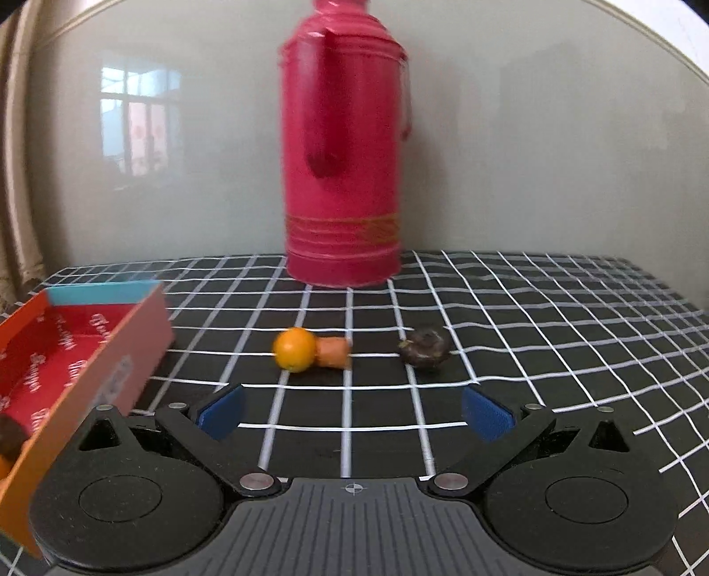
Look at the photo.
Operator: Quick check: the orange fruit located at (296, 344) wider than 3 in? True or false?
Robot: False.
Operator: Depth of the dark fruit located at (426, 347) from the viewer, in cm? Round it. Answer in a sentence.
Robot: The camera sees the dark fruit located at (426, 347) at a depth of 24 cm.
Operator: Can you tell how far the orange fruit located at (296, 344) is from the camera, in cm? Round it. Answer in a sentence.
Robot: Looking through the camera, the orange fruit located at (296, 344) is about 23 cm away.
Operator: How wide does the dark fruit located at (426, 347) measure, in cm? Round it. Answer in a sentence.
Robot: The real width of the dark fruit located at (426, 347) is roughly 4 cm.
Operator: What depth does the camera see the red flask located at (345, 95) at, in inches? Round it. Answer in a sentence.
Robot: The range from the camera to the red flask located at (345, 95) is 11 in.
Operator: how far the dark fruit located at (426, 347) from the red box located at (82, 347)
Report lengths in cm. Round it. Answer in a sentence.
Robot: In the real scene, the dark fruit located at (426, 347) and the red box located at (82, 347) are separated by 33 cm, point to point.
